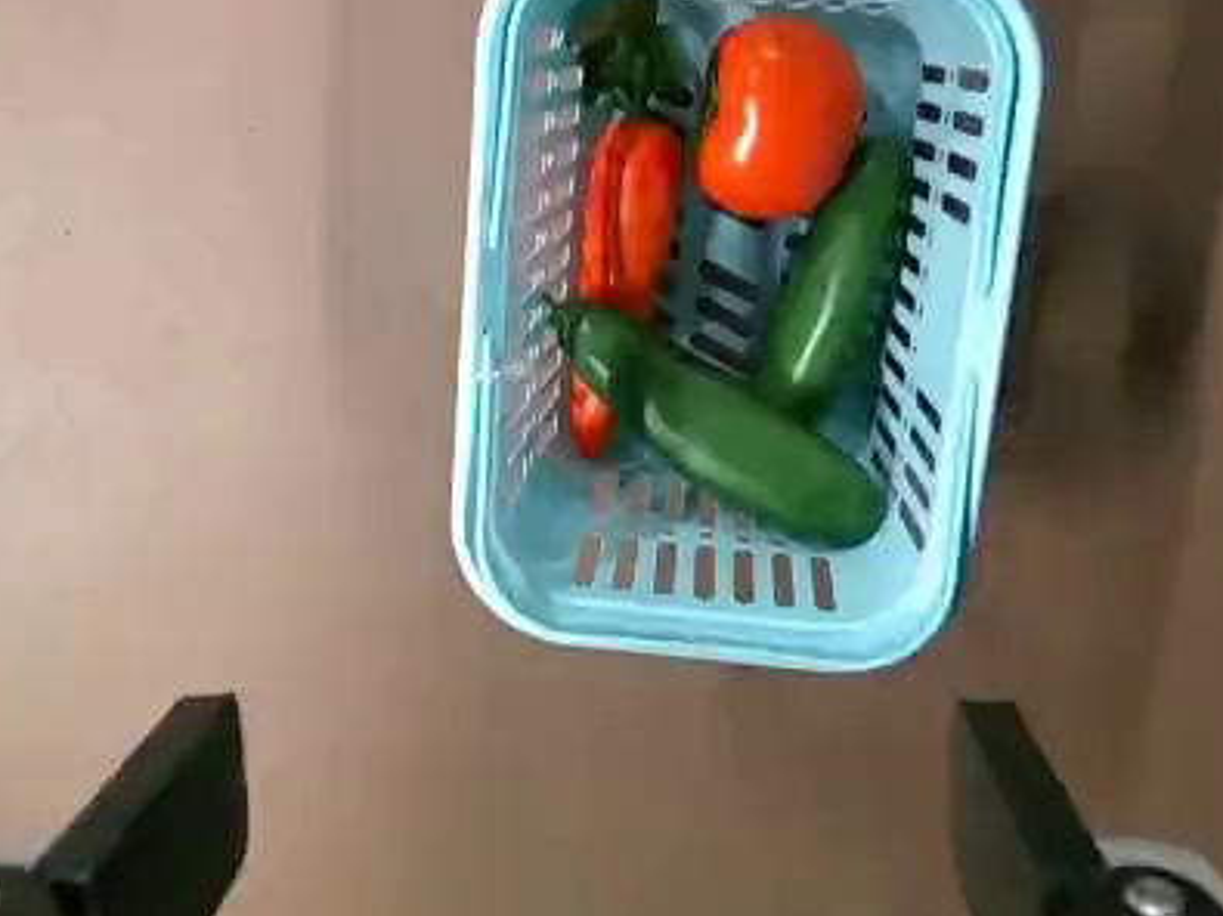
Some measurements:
Prompt: Would the tomato make it through a 90 mm-wide passage?
A. Yes B. No
Response: A

Prompt: What's the camera's distance to the basket?
A. 284 mm B. 163 mm C. 496 mm
Response: C

Prompt: Estimate the camera's range to the red pepper.
A. 2270 mm B. 547 mm C. 1114 mm D. 4624 mm
Response: B

